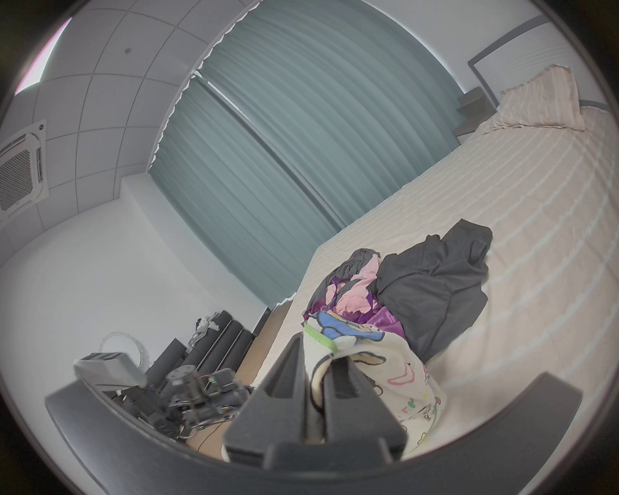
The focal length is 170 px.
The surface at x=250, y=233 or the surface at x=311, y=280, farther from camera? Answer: the surface at x=250, y=233
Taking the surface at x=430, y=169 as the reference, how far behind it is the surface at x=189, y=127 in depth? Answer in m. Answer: around 0.50 m
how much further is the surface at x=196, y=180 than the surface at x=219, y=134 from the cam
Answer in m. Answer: around 0.29 m
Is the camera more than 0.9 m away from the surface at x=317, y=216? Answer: yes
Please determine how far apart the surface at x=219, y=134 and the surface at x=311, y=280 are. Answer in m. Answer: around 1.71 m
